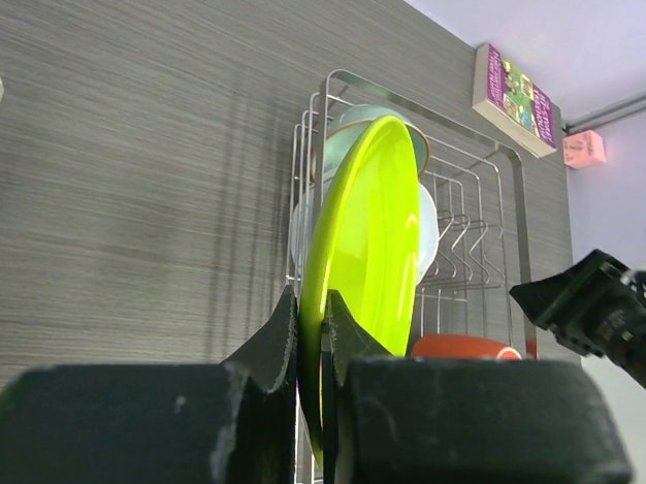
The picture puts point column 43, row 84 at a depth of 34.0 cm.
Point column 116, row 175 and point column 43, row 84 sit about 9.3 cm from each other.
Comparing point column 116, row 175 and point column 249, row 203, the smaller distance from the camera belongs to point column 116, row 175.
